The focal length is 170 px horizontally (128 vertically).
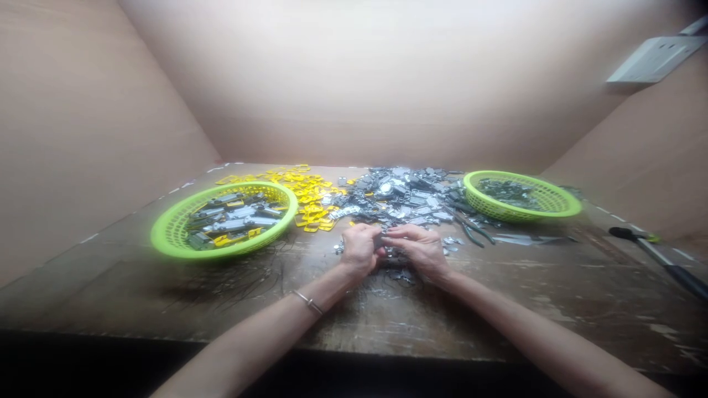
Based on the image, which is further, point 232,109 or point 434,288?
point 232,109

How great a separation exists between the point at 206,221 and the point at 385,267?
0.344 m

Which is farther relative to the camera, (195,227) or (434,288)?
(195,227)

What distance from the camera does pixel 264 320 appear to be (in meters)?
0.196

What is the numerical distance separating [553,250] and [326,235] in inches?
18.27

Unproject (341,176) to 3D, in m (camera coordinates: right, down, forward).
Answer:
(-0.056, -0.094, 0.586)

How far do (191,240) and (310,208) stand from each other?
0.222 metres

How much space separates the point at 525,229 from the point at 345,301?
0.444 metres

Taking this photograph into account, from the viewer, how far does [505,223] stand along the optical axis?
41.2cm

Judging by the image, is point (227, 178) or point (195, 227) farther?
point (227, 178)

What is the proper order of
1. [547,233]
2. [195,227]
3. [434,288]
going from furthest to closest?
1. [547,233]
2. [195,227]
3. [434,288]

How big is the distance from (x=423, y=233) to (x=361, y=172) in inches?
16.23

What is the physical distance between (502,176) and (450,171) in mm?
172

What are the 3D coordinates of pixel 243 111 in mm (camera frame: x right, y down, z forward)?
(-359, -358, 546)

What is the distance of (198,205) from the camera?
35.3 centimetres

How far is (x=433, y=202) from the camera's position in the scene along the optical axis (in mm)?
431

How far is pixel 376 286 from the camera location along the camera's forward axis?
0.280m

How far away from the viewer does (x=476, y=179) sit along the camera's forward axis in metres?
0.502

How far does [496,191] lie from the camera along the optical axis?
18.73 inches

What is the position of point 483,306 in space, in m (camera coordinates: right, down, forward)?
(0.154, 0.178, 0.214)

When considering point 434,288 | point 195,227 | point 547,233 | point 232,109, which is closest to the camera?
point 434,288

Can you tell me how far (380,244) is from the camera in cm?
30.0

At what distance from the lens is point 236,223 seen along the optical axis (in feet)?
1.037
